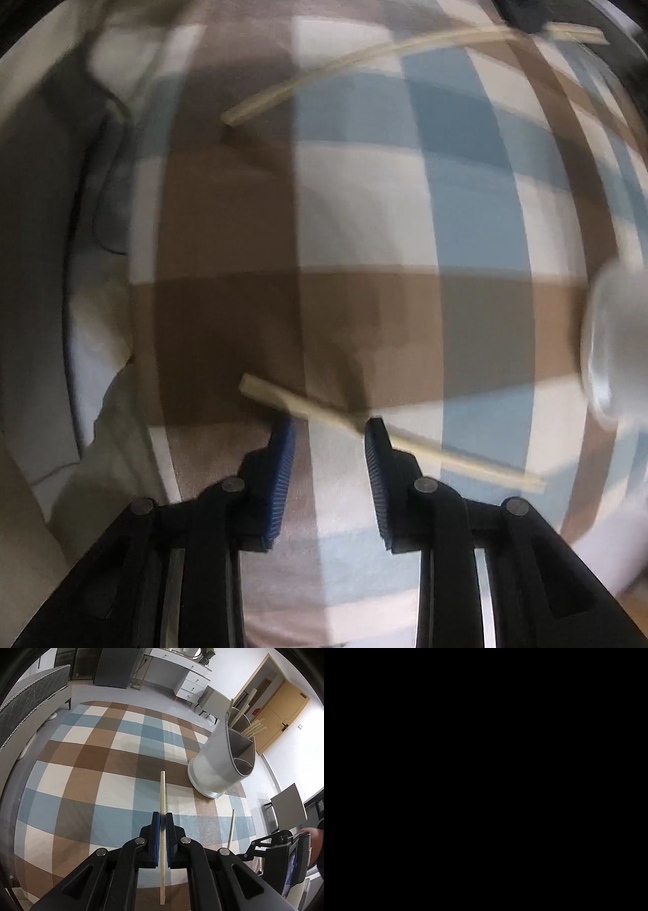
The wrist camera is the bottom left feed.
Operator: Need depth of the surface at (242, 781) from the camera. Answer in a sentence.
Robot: Relative to the camera, the surface at (242, 781) sits at a depth of 109.8 cm.
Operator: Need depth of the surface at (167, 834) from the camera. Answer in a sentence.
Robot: Relative to the camera, the surface at (167, 834) sits at a depth of 9.7 cm.
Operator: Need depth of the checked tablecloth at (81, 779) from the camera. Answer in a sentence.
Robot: Relative to the camera, the checked tablecloth at (81, 779) sits at a depth of 18.8 cm.
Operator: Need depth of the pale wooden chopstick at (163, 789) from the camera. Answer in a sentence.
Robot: Relative to the camera, the pale wooden chopstick at (163, 789) sits at a depth of 13.2 cm.
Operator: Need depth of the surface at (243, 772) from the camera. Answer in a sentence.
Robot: Relative to the camera, the surface at (243, 772) sits at a depth of 21.6 cm.
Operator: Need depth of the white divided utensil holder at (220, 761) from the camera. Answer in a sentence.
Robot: Relative to the camera, the white divided utensil holder at (220, 761) sits at a depth of 19.5 cm.
